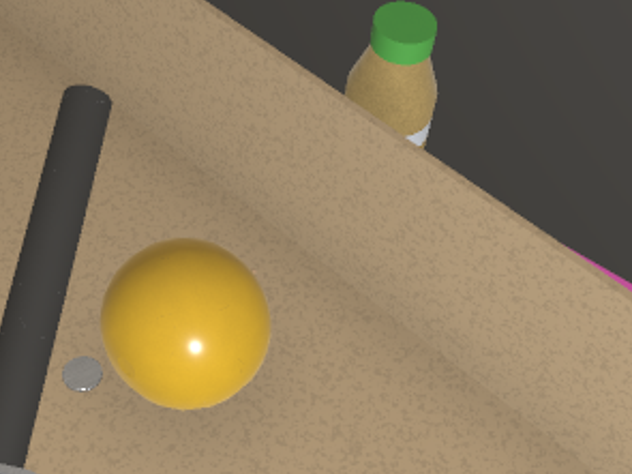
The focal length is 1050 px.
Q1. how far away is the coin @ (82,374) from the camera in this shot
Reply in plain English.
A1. That's 50.6 cm.

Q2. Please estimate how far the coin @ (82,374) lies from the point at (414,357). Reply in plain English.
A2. ~16.4 cm

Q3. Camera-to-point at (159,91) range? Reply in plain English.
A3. Maybe 57.8 cm.

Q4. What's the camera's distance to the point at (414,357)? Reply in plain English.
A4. Maybe 53.3 cm.

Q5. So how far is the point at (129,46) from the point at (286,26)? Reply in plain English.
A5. Around 50.7 cm.

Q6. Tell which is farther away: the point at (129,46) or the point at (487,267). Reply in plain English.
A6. The point at (129,46) is further away.

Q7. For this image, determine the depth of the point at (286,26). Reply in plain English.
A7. 106.3 cm, roughly.

